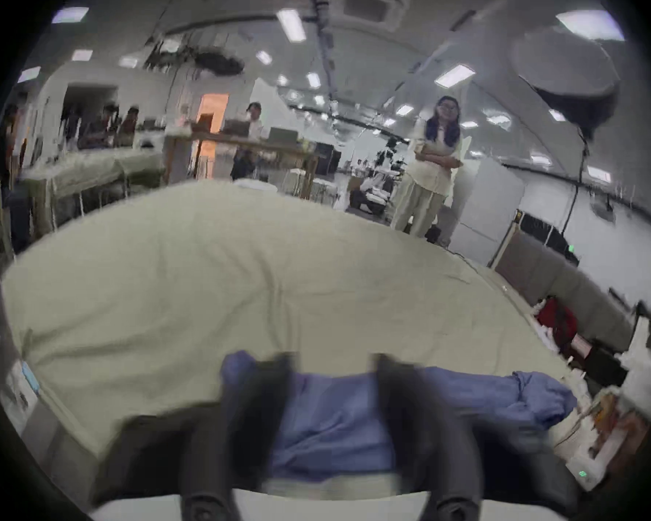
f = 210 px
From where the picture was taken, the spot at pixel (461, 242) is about 295cm away.
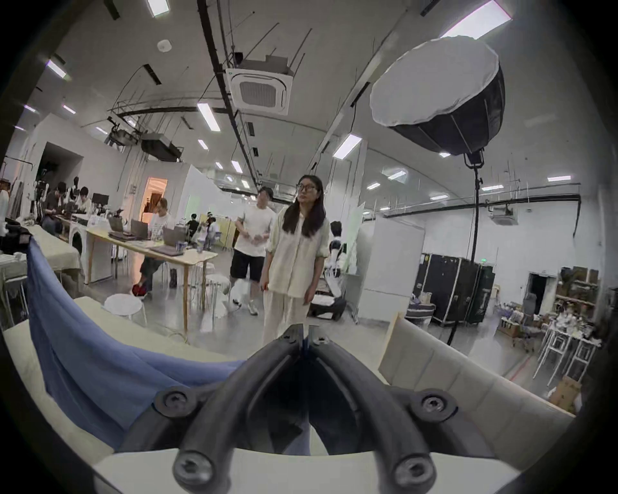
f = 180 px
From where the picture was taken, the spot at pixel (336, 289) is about 287cm away.
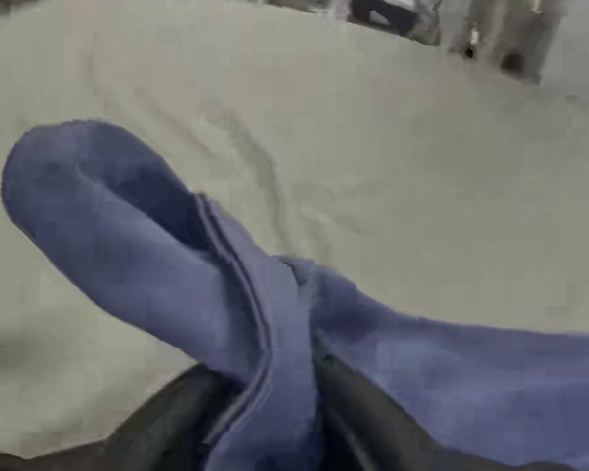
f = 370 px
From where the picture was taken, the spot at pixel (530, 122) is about 63cm away.
